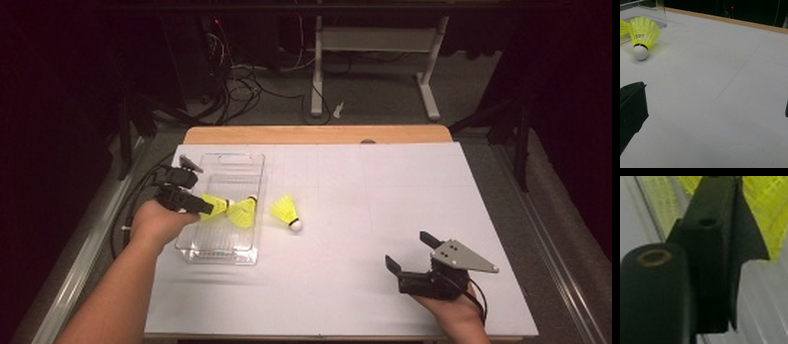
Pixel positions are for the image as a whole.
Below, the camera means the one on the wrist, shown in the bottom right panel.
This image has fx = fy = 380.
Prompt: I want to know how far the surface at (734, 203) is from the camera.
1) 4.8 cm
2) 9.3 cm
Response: 2

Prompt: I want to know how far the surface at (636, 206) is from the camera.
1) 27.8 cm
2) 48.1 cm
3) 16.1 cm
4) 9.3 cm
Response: 3

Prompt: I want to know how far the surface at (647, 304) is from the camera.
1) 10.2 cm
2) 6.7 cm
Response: 2

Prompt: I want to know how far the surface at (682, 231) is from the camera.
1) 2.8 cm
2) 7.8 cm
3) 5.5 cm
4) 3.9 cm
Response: 2

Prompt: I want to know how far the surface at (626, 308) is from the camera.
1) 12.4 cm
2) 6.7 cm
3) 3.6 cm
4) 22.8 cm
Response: 2

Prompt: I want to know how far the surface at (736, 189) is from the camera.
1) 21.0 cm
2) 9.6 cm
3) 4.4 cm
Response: 2

